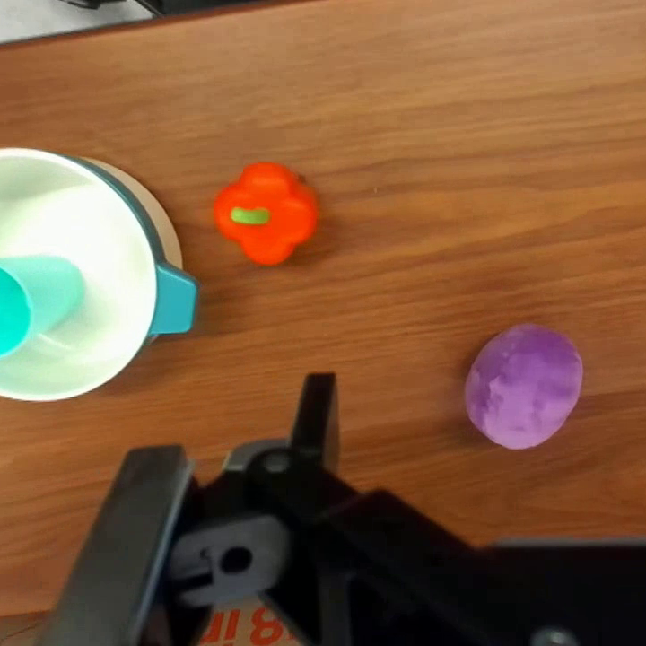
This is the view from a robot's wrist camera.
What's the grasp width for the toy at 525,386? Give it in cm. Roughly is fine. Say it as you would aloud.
Six centimetres
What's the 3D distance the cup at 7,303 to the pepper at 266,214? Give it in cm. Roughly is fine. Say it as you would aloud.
Thirteen centimetres
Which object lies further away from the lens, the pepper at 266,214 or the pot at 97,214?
The pot
